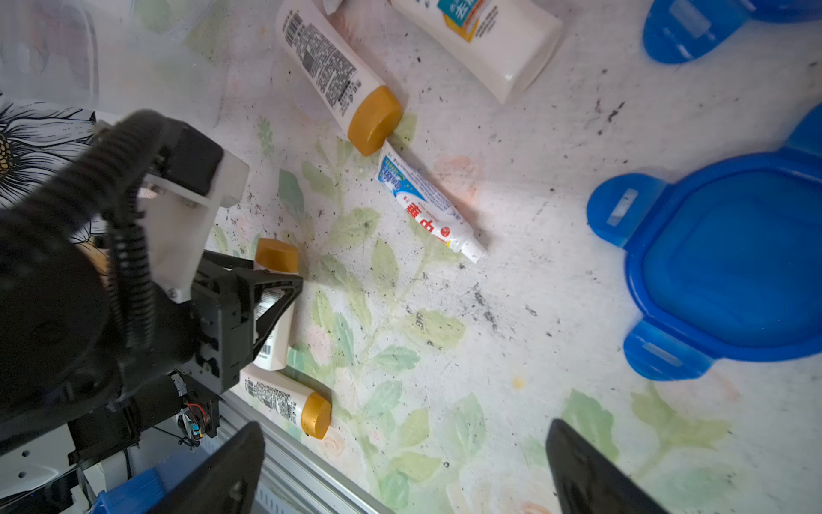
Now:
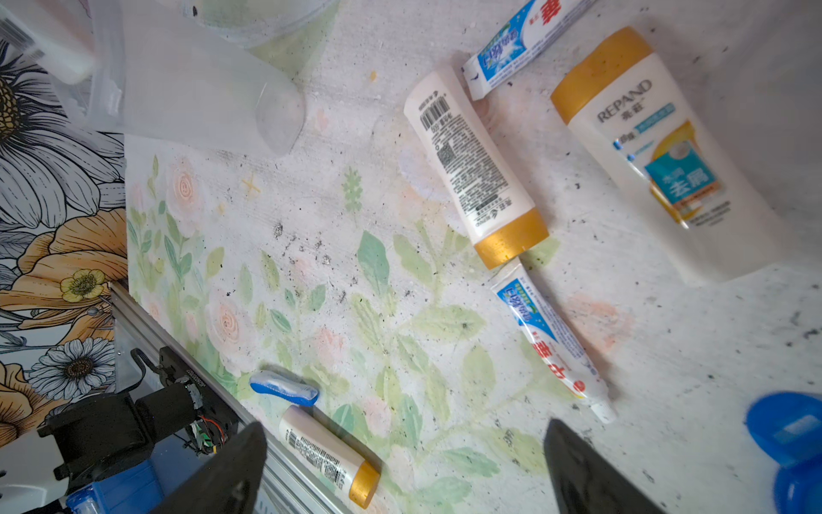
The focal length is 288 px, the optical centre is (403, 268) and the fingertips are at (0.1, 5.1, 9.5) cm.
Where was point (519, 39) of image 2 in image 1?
out of view
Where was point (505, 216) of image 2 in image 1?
[359, 96]
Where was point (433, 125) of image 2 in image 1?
[294, 39]
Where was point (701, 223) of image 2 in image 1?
[482, 33]
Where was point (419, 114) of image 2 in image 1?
[284, 35]
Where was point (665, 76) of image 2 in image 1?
out of view
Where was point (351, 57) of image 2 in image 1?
[246, 21]
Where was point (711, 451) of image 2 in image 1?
[571, 262]
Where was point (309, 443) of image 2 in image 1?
[264, 385]
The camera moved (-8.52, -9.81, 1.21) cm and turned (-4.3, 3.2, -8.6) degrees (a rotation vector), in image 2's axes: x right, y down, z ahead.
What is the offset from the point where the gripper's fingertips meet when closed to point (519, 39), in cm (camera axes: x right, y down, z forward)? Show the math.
In image 1: out of view, so can't triangulate
Estimated depth ≈ 16.8 cm
Right of the camera ≈ 6.8 cm
Down from the camera ≈ -12.5 cm
Offset = (right, down, depth) - fingertips = (6.8, -12.5, 16.8) - (0.1, 5.1, 9.5) = (6.7, -17.6, 7.3) cm
Between the fingers? no
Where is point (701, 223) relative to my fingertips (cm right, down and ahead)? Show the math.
In image 1: (482, 33)
Lens distortion: small
Corrected for the turn = (482, 33) rotated by (4.3, -3.2, 8.6) degrees = (507, 14)
Disparity in y = 14 - 223 = -209 px
Pixels from centre = 14 - 268 = -254 px
Depth = (focal length · move down - pixels from centre · move ahead) / disparity = (288 · (-9.81) - (-254) · 1.21) / (-209) = (-2825.28 - (-307.34)) / (-209) = -2517.94 / (-209) = 12.0 cm
Right of the camera = (x - centre x) · depth / focal length = (701 - 403) · 12.0 / 288 = 12.4 cm
Down from the camera = (y - centre y) · depth / focal length = (223 - 268) · 12.0 / 288 = -1.9 cm
Offset = (right, down, depth) - fingertips = (12.4, -1.9, 12.0) - (0.1, 5.1, 9.5) = (12.3, -7.0, 2.5) cm
Between the fingers? no
